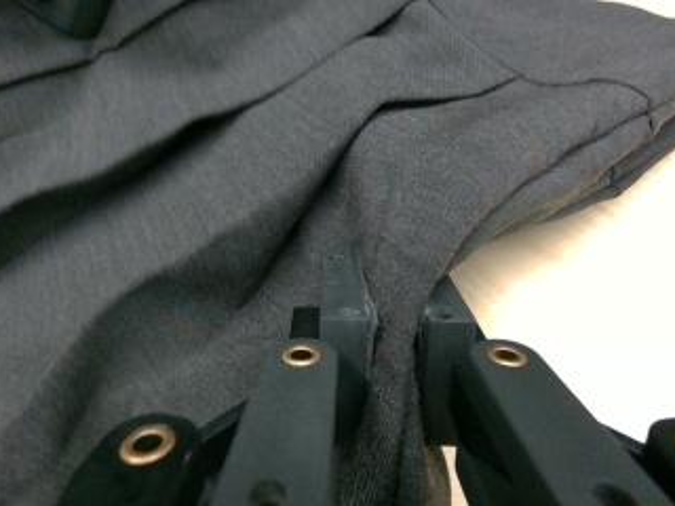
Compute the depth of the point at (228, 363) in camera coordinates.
About 13.4 cm
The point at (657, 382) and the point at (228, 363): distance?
About 14.7 cm
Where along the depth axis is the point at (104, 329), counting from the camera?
About 14.1 cm
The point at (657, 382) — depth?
About 16.1 cm
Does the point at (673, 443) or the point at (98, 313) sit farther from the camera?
The point at (98, 313)
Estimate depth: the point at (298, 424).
About 5.8 cm
